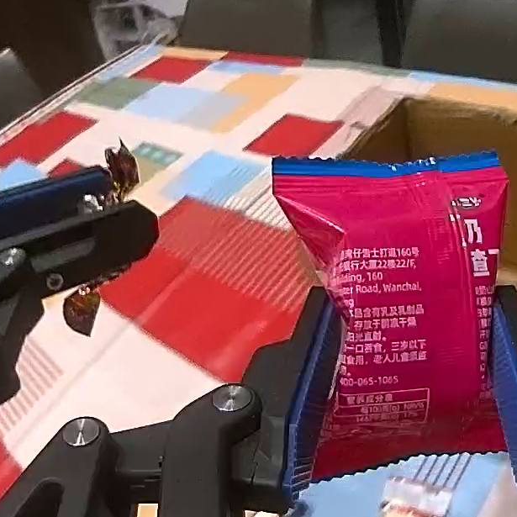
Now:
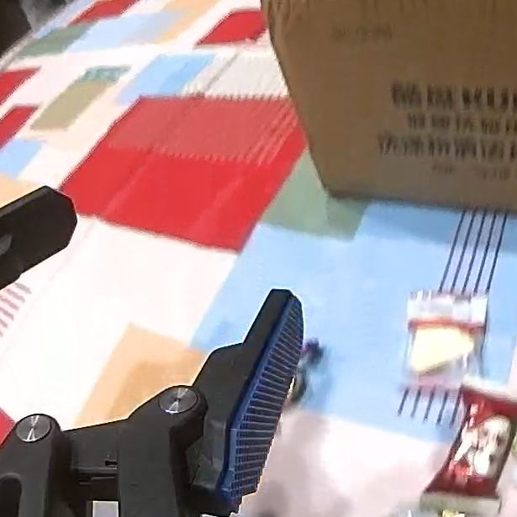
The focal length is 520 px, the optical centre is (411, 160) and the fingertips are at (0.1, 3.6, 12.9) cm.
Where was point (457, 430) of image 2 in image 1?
out of view
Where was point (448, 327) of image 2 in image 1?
[412, 515]
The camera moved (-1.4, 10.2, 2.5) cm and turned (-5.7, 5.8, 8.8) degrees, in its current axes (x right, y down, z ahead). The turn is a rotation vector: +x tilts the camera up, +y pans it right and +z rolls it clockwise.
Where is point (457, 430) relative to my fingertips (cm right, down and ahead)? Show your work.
In image 1: out of view, so can't triangulate
Estimated depth ~ 22.2 cm
Right of the camera ~ 2.2 cm
Down from the camera ~ 12.8 cm
From the fingertips = (right, down, depth) - fingertips = (2.2, 12.8, 22.2) - (0.1, 3.6, 12.9) = (2.1, 9.2, 9.3) cm
Between the fingers? no
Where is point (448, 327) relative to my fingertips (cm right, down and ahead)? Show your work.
In image 1: (412, 515)
Lens distortion: too large to triangulate
Estimated depth ~ 25.7 cm
Right of the camera ~ 1.9 cm
Down from the camera ~ 8.6 cm
From the fingertips = (right, down, depth) - fingertips = (1.9, 8.6, 25.7) - (0.1, 3.6, 12.9) = (1.8, 5.0, 12.8) cm
Between the fingers? no
